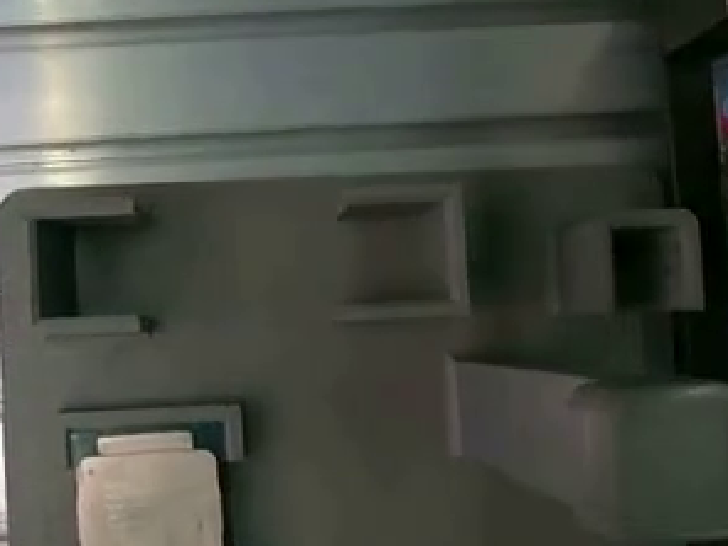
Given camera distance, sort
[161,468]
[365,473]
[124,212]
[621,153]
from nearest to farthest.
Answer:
[124,212] < [161,468] < [365,473] < [621,153]

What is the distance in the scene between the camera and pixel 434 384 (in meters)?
0.318

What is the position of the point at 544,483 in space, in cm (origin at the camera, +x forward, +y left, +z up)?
(23.2, -4.1, -4.9)

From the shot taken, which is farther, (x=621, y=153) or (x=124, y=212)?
(x=621, y=153)

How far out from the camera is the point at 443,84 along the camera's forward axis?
32.9 cm

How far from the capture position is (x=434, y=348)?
31.8 cm

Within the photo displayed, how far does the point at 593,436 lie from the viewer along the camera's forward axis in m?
0.184

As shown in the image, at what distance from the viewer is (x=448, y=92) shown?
0.330 meters

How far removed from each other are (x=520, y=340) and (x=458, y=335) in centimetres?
2.0

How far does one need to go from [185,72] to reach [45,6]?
5.1 cm

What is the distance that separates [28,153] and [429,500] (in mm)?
172

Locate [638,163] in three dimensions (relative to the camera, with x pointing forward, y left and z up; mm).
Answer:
(337, -91, 37)

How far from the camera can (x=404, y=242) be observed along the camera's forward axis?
1.041 feet

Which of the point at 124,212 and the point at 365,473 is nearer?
the point at 124,212

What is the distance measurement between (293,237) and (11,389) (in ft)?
0.334

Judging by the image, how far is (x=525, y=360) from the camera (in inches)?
12.73

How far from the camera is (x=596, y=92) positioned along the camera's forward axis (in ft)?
1.105
